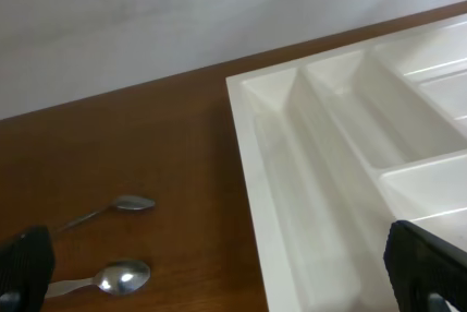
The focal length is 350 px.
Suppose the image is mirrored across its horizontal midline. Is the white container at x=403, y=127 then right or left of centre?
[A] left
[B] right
[B]

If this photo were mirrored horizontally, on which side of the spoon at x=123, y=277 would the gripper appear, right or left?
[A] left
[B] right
[A]

